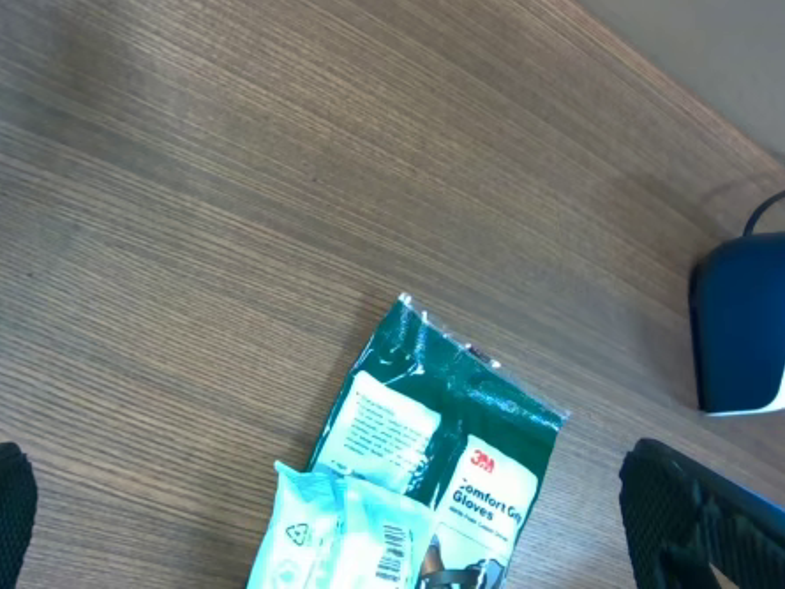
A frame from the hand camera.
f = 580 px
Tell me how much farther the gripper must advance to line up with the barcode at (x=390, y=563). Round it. 4 in.
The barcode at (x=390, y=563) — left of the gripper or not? Nope.
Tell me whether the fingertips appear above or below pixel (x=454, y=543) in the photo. Above.
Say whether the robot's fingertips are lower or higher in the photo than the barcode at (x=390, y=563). Higher.
